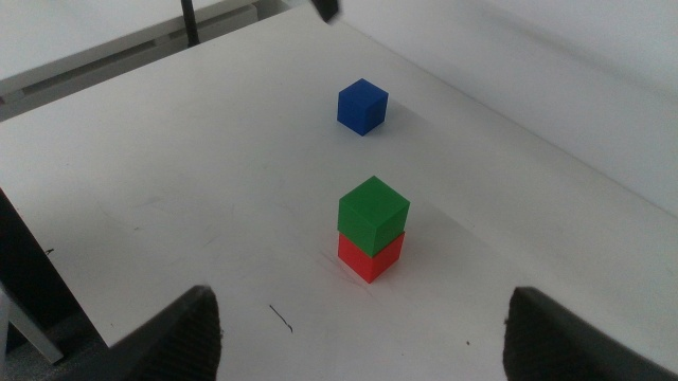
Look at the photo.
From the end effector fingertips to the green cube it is 0.354m.
